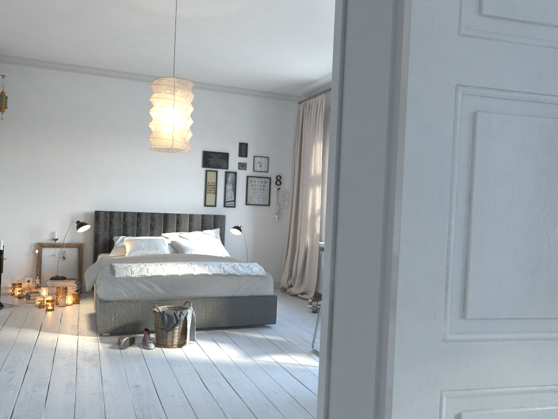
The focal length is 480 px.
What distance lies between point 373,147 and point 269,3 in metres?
3.10

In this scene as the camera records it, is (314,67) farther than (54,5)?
Yes

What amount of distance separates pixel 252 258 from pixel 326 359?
5.57 m

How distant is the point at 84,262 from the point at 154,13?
10.9 ft

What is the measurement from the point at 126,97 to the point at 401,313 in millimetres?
5881

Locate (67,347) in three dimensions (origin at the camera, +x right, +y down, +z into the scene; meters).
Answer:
(-1.69, 1.03, 3.85)

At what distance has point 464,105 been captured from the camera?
1.14 metres

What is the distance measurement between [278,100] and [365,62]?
19.4ft

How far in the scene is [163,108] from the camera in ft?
11.8

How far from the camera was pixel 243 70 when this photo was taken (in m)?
5.83

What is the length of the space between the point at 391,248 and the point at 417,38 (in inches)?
19.1

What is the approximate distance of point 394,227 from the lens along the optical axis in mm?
1128

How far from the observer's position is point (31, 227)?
589 centimetres

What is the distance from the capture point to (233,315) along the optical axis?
181 inches

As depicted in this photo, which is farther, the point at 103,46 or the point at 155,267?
the point at 103,46

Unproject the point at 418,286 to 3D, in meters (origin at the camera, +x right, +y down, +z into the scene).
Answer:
(0.32, 0.16, 1.12)

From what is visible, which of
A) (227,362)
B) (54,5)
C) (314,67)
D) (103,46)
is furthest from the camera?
(314,67)

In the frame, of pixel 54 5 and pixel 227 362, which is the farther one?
pixel 54 5

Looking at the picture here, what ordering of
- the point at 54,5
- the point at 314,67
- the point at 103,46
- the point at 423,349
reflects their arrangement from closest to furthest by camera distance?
the point at 423,349, the point at 54,5, the point at 103,46, the point at 314,67

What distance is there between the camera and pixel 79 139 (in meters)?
6.05

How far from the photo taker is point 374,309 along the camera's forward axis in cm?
119

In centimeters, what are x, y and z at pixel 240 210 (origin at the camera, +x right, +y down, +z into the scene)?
(-55, -11, 687)

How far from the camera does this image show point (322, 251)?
619 cm
